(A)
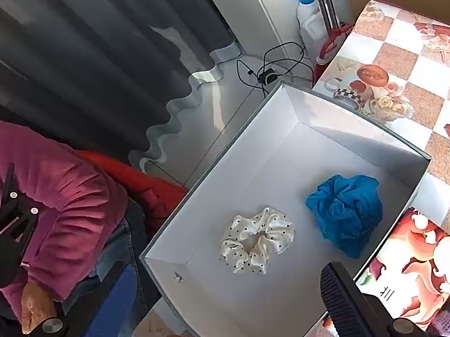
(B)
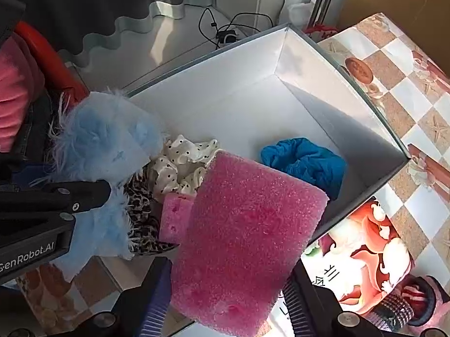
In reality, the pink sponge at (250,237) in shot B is 4.1 centimetres wide.
